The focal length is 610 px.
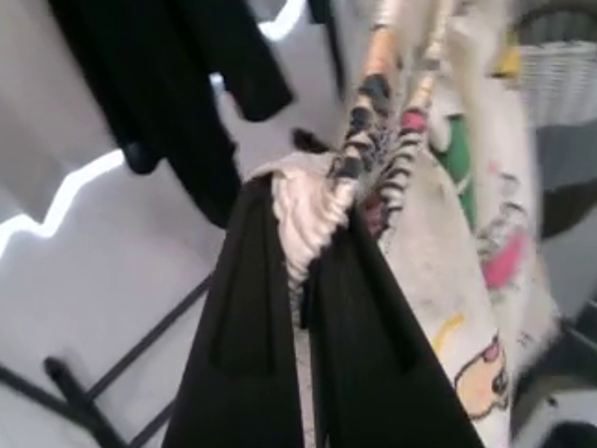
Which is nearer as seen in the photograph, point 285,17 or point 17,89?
point 17,89

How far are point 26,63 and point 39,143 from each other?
18.2 cm

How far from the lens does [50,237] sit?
1324mm

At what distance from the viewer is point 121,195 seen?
1.363 m

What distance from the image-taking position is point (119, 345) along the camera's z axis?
1173 millimetres

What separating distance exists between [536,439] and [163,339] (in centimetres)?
81.3

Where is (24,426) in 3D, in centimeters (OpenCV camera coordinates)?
(-52.1, 38.6, 110.4)

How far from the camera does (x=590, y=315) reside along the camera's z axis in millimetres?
538

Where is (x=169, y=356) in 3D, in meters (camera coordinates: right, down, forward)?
(-0.252, 0.255, 1.151)

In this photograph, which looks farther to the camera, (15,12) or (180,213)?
(180,213)

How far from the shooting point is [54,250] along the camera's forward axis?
130.7cm

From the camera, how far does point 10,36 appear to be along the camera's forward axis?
3.626ft

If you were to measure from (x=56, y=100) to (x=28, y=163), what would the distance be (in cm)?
15.2

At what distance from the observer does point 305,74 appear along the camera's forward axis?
4.843 ft

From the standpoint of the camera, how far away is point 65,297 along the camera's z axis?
124.5 cm

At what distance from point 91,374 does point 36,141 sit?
0.514m

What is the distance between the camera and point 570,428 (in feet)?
1.639

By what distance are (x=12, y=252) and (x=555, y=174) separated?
1118 millimetres

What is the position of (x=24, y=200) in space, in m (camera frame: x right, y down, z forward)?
(-0.618, -0.052, 1.300)

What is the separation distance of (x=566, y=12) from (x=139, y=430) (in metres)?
1.054
